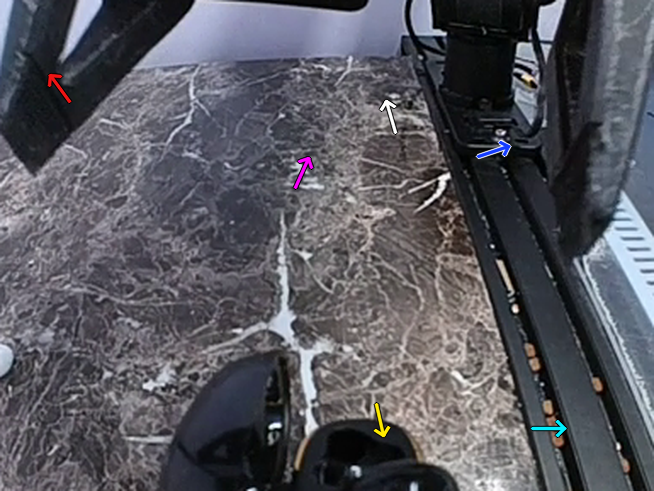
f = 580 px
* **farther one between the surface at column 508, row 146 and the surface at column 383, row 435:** the surface at column 508, row 146
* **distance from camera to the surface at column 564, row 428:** 240 millimeters
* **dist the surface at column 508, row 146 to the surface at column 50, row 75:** 394 millimeters
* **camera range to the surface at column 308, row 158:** 439 millimeters
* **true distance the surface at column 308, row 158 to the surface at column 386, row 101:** 129 millimeters
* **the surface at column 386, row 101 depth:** 525 millimeters
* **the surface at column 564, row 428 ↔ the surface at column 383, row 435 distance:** 175 millimeters
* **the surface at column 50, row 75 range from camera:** 97 millimeters
